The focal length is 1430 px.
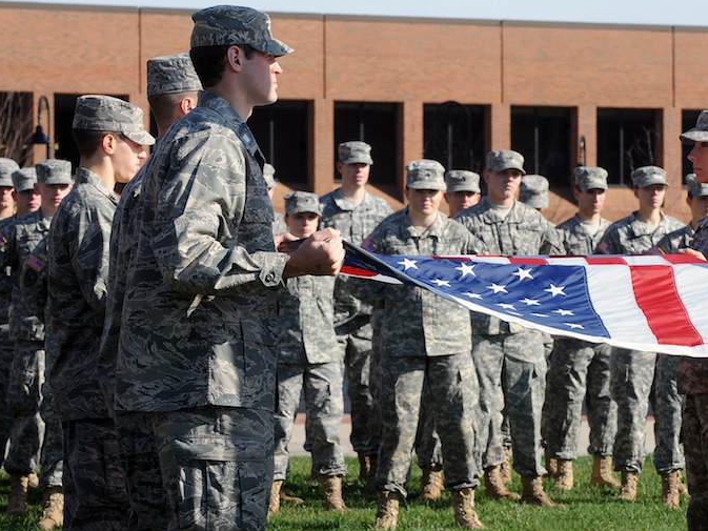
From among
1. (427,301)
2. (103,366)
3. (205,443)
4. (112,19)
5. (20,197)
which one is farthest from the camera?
(112,19)

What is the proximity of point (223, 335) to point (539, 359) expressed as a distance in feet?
23.4

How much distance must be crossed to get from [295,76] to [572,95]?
28.5 ft

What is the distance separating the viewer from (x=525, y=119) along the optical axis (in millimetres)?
45270

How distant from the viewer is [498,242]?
1162 centimetres

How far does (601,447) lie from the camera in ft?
38.2

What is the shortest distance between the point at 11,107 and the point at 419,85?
11.8 meters

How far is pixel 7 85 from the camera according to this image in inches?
1597

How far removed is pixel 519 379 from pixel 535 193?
3697mm

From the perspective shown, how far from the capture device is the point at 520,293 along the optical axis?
19.4ft

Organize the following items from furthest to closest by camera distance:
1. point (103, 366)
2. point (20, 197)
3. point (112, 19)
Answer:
point (112, 19), point (20, 197), point (103, 366)

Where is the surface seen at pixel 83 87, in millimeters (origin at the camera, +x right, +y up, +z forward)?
(-7694, 5063, 41040)

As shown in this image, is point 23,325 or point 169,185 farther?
point 23,325

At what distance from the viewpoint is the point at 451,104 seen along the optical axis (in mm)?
32029

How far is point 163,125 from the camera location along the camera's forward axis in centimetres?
609

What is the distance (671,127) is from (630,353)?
34.5m

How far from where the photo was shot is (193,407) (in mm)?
4454

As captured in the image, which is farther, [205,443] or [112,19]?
[112,19]

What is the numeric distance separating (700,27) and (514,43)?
6223mm

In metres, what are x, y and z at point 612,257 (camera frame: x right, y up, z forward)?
(1.20, 0.04, 6.59)

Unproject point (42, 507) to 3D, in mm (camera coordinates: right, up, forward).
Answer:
(-2081, -1618, 9656)

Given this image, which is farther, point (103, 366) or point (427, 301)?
point (427, 301)

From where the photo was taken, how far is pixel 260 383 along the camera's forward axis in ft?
14.9
